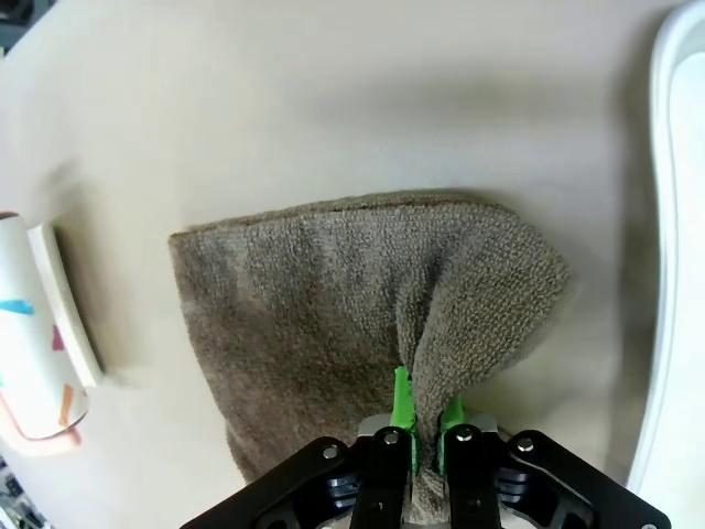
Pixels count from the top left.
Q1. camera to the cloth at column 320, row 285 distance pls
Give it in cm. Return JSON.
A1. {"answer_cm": 15.0}

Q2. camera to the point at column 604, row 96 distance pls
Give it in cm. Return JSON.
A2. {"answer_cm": 10.6}

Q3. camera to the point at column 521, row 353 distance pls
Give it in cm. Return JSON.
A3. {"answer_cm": 12.2}

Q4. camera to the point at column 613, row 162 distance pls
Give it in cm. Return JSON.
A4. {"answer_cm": 11.2}

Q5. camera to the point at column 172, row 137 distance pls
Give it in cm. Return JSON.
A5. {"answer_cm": 15.7}

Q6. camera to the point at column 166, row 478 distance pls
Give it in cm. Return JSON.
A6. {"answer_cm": 23.8}

